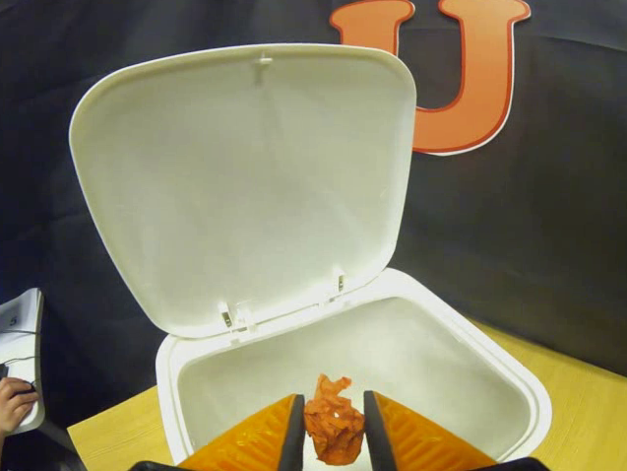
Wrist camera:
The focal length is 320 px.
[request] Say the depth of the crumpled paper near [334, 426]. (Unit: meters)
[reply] 0.108 meters.
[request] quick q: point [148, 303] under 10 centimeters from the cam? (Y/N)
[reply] N.
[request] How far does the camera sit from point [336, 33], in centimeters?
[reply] 43.9 centimeters.
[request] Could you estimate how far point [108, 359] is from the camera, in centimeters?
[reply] 75.9 centimeters.
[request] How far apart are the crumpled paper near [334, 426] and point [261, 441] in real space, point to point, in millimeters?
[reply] 35 millimeters.
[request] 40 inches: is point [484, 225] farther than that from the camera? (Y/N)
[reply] N.
